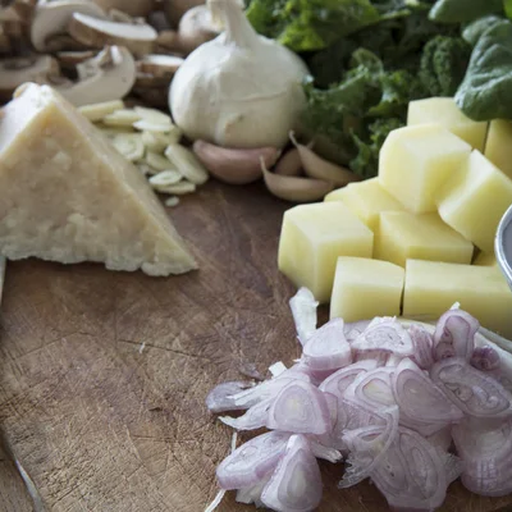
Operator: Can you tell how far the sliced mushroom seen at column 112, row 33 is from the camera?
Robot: Around 55.5 cm
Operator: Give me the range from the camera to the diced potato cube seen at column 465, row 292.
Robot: Around 41.9 cm
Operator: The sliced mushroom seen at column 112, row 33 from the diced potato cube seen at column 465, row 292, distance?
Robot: Around 23.9 cm
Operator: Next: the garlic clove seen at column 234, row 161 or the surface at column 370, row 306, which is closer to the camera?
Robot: The surface at column 370, row 306
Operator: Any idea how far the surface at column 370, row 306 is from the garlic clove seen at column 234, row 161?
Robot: Around 11.4 cm
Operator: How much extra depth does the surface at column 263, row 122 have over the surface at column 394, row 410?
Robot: Around 14.3 cm
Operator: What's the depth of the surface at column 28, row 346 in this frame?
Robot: Around 41.0 cm
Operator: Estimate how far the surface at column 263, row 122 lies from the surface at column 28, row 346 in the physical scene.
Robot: Around 15.0 cm
